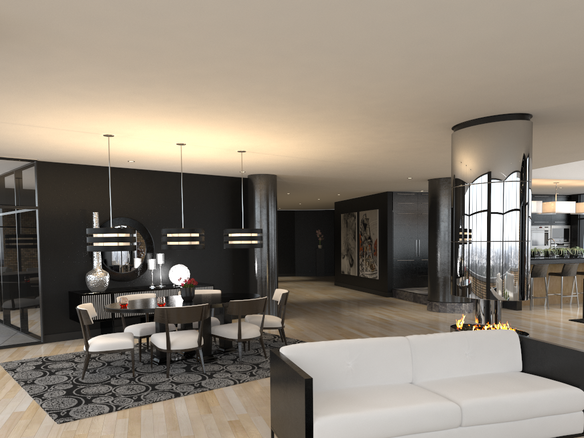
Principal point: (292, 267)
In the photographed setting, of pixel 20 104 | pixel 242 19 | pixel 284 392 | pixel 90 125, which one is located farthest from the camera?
pixel 90 125

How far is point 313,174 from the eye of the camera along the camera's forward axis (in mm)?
9372

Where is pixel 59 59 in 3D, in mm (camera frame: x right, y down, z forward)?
(-1541, -1377, 3331)

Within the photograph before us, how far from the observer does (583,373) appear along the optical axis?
340 cm

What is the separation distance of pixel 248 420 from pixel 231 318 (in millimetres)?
2626

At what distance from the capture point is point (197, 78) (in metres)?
3.76

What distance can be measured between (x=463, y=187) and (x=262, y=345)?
3046 millimetres

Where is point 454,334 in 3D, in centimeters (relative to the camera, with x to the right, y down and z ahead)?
(124, 51, 383)

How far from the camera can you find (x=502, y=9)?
2.68 metres

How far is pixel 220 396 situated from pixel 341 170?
17.2 ft

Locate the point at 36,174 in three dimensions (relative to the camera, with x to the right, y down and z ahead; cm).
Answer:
(-377, -137, 743)

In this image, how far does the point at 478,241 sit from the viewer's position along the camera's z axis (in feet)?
16.9

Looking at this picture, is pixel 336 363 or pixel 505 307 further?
pixel 505 307

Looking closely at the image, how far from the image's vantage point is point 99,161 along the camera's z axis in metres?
7.63

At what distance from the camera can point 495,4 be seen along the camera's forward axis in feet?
8.60

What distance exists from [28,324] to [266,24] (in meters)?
6.37

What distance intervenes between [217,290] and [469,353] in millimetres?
4292

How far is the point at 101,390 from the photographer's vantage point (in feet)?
16.7

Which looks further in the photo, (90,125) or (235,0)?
(90,125)

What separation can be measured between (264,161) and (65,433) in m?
4.95

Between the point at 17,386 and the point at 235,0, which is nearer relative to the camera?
the point at 235,0

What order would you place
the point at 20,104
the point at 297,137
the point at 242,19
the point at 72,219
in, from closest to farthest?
the point at 242,19
the point at 20,104
the point at 297,137
the point at 72,219

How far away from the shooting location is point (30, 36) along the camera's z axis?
296cm
